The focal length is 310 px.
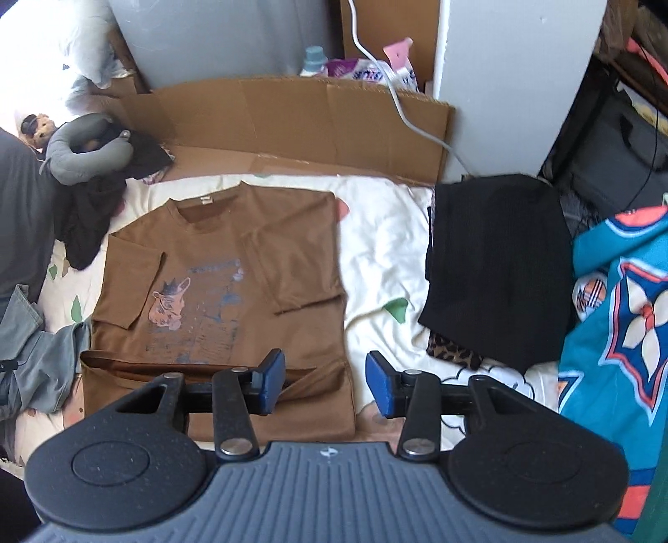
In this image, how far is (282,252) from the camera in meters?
0.58

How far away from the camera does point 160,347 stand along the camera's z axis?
0.52m

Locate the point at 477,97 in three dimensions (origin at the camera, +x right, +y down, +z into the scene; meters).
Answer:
(0.248, -0.314, 0.413)

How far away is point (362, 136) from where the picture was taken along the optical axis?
584 millimetres

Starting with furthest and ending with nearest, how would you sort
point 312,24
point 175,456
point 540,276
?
point 312,24 → point 540,276 → point 175,456

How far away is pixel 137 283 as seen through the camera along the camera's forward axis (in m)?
0.58

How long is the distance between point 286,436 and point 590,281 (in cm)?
58.6

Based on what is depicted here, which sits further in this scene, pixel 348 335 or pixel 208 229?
pixel 208 229

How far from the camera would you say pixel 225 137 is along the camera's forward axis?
0.72 metres

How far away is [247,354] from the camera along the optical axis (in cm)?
50.2

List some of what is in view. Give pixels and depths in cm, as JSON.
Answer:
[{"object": "T-shirt", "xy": [217, 267], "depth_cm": 57.7}, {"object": "bed sheet", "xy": [380, 250], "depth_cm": 56.4}]

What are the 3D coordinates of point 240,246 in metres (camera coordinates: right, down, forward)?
(-0.178, -0.073, 0.590)

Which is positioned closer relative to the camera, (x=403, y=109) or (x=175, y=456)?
(x=175, y=456)

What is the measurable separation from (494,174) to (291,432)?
60.3 cm

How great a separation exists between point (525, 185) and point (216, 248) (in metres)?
0.61

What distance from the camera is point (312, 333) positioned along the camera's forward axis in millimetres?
510

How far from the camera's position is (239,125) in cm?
67.3

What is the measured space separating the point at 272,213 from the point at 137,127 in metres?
0.60
